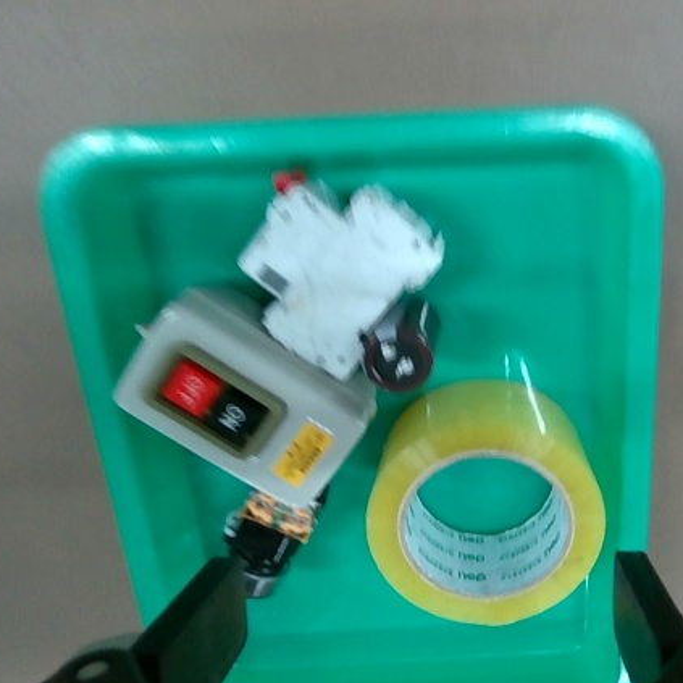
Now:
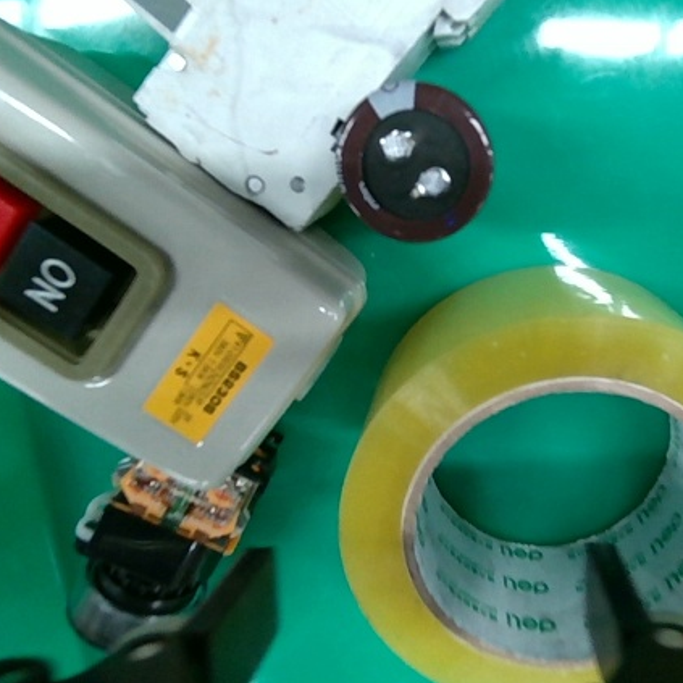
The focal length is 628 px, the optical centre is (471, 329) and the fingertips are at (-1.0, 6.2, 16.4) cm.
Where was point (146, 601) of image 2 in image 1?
[260, 568]
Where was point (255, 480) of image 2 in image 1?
[320, 502]
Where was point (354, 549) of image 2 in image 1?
[374, 538]
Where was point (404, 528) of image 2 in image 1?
[399, 527]
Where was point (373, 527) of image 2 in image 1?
[384, 526]
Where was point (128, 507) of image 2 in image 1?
[253, 518]
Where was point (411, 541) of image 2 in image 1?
[403, 533]
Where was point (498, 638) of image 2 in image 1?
[452, 584]
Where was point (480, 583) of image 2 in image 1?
[444, 555]
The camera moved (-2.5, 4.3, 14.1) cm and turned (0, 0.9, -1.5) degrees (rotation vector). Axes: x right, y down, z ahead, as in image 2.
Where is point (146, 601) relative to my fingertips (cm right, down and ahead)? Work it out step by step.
Same point in image 1: (260, 568)
Lens distortion: small
With the camera's turn undone = (260, 568) rotated by (0, -0.9, 1.5) degrees = (243, 564)
Shift in x = 243 - 146 = 97 px
Pixels from centre = 243 - 471 = -228 px
Depth = (focal length * move right - pixels from centre * move ahead) / shift = (628 * (-2.5) - (-228) * 14.1) / 97 = (-1570 - (-3214.8)) / 97 = 1644.8 / 97 = 17.0 cm
Right of the camera: about -9.0 cm
Down from the camera: about 7.4 cm
From the fingertips = (right, down, depth) - fingertips = (-9.0, 7.4, 17.0) - (-1.0, 6.2, 16.4) = (-8.0, 1.2, 0.6) cm
Between the fingers? no
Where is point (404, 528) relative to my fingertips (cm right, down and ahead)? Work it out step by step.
Same point in image 1: (399, 527)
Lens distortion: small, but there's too little parallax to triangulate reliably
Depth: about 14.6 cm
Right of the camera = (x - centre x) * depth / focal length = (404 - 471) * 14.6 / 628 = -1.6 cm
Down from the camera = (y - centre y) * depth / focal length = (528 - 329) * 14.6 / 628 = 4.6 cm
From the fingertips = (right, down, depth) - fingertips = (-1.6, 4.6, 14.6) - (-1.0, 6.2, 16.4) = (-0.6, -1.6, -1.8) cm
Between the fingers? maybe
